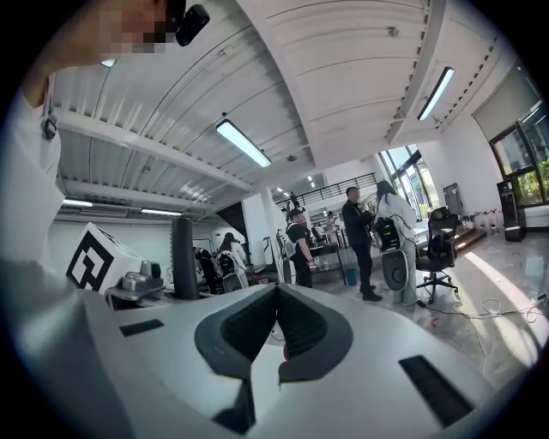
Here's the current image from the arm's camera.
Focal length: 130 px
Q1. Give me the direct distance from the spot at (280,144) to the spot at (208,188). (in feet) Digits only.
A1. 7.0

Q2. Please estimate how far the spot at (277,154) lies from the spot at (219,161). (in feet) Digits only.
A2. 3.8

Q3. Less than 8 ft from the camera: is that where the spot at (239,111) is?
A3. yes

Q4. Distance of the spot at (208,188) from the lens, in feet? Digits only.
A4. 10.2

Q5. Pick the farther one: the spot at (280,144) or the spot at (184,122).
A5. spot at (280,144)

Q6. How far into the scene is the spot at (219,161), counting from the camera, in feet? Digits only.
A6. 7.3

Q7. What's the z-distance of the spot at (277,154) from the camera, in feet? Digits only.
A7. 8.1

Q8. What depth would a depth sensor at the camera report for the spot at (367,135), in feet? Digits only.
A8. 7.0

